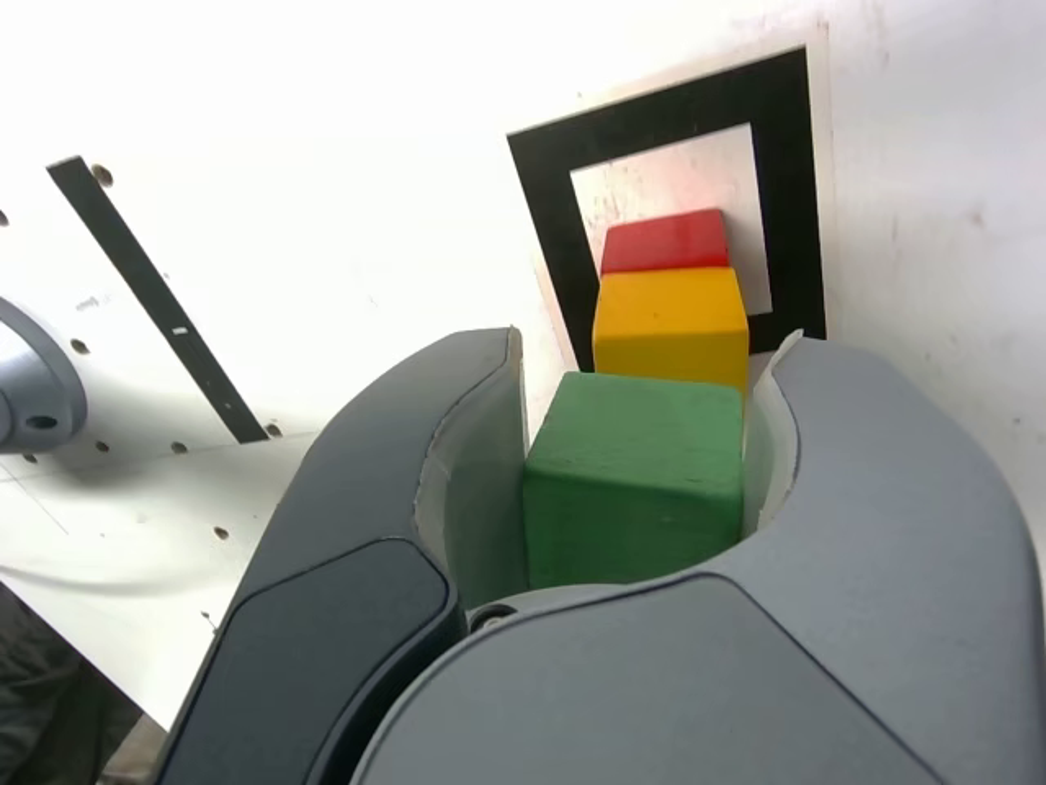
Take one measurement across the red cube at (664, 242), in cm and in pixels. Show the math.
Actual size ≈ 4.1 cm
Edges: (603, 247), (728, 237)
Apparent size = √((728 − 603)² + (247 − 237)²) = 125 px
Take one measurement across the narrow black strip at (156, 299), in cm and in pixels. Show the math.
Actual size ≈ 14.7 cm
Edges: (63, 163), (252, 440)
Apparent size = √((252 − 63)² + (440 − 163)²) = 335 px
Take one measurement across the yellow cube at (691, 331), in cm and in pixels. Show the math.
Actual size ≈ 3.9 cm
Edges: (594, 331), (746, 331)
Apparent size = 746 − 594 = 152 px
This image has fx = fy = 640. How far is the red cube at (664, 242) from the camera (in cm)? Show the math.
Distance = focal length × actual size / apparent size = 640 × 4.1 / 125 = 21.0 cm
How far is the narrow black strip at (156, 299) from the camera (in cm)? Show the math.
Distance = focal length × actual size / apparent size = 640 × 14.7 / 335 = 28.1 cm
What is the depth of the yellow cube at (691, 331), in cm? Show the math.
Distance = focal length × actual size / apparent size = 640 × 3.9 / 152 = 16.4 cm
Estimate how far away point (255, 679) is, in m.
0.062
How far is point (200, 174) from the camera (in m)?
0.251
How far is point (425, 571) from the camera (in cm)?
7.0
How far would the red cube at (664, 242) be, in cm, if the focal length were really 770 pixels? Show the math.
Distance = focal length × actual size / apparent size = 770 × 4.1 / 125 = 25.3 cm
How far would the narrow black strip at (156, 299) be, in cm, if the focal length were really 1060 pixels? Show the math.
Distance = focal length × actual size / apparent size = 1060 × 14.7 / 335 = 46.5 cm
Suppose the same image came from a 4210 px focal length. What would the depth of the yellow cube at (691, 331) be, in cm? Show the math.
Distance = focal length × actual size / apparent size = 4210 × 3.9 / 152 = 108.0 cm
